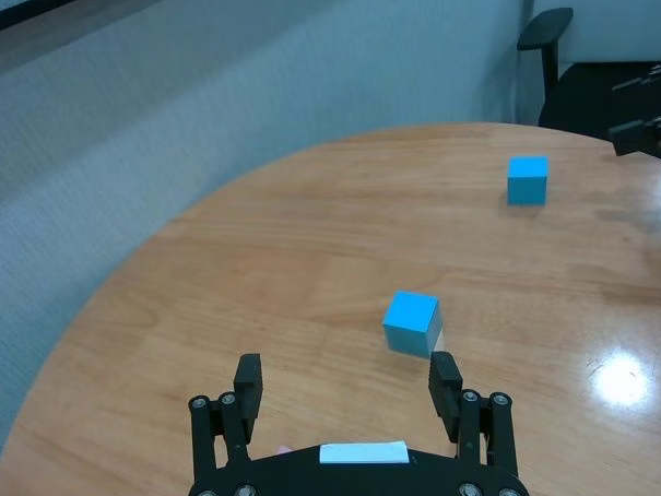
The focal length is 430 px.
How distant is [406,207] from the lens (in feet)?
1.375

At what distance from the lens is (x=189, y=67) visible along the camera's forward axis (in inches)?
19.23

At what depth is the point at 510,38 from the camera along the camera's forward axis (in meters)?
1.184

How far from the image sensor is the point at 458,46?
96.4 centimetres

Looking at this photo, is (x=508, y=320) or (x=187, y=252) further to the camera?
(x=187, y=252)

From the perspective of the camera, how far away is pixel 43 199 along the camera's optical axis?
0.406 m

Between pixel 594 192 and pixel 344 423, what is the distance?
0.929 feet

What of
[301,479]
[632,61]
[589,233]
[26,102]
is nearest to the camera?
[301,479]

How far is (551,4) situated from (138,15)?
1114mm

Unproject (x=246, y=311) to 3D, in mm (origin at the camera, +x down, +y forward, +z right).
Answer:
(55, 371, -73)

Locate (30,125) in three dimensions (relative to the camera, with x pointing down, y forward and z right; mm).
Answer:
(-113, 382, -276)

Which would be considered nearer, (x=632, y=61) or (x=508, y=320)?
(x=508, y=320)

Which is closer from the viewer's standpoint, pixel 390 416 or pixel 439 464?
pixel 439 464

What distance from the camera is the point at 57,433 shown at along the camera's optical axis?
1.064 feet

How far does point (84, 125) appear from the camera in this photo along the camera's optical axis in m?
0.418

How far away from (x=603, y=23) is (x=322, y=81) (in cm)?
88.6

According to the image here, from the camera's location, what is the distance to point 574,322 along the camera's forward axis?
0.933 ft

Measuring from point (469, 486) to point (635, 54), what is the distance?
1.374 metres

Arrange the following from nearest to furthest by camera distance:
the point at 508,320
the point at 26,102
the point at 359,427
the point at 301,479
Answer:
the point at 301,479, the point at 359,427, the point at 508,320, the point at 26,102

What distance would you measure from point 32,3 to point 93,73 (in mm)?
77

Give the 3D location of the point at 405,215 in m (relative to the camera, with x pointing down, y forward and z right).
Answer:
(-0.031, 0.410, 0.071)

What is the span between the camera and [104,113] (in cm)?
43.0

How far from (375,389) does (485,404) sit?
5.97 inches
